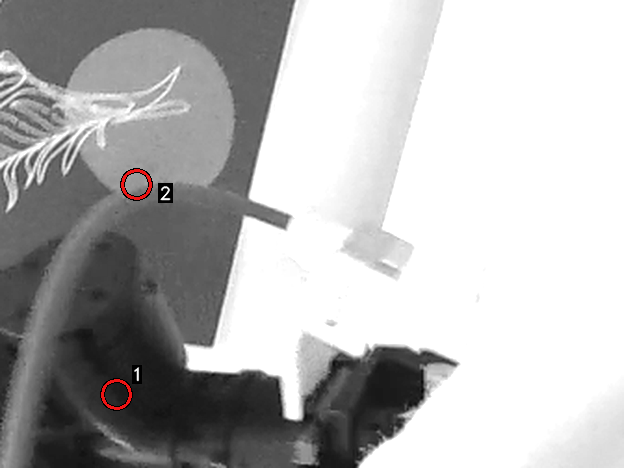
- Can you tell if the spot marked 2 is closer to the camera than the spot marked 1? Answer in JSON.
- {"result": false}
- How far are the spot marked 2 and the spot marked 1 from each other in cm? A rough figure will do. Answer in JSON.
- {"result_cm": 46}
